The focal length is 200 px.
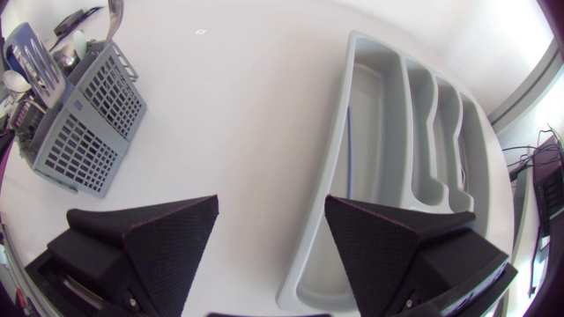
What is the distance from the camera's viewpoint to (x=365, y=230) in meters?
0.069

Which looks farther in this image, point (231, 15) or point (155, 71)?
point (231, 15)

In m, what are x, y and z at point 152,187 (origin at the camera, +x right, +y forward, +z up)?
(-0.136, 0.192, -0.043)

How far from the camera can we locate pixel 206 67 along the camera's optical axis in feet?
0.898

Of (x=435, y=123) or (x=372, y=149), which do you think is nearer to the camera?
(x=372, y=149)

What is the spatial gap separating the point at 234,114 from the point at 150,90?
0.479 ft

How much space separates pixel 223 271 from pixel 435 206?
226 millimetres

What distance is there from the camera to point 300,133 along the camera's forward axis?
0.760 feet

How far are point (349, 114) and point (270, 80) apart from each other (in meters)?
0.117

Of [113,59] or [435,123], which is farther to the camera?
[435,123]

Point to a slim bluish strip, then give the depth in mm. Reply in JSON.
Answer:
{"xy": [350, 163], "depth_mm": 218}

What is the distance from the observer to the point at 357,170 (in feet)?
0.704

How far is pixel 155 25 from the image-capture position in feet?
1.109

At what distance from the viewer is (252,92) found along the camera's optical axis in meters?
0.254

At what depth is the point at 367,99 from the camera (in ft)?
0.861

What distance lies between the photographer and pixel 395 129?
0.208 metres

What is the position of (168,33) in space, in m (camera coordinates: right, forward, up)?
(-0.216, 0.320, 0.237)

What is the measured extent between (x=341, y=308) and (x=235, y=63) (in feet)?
1.083
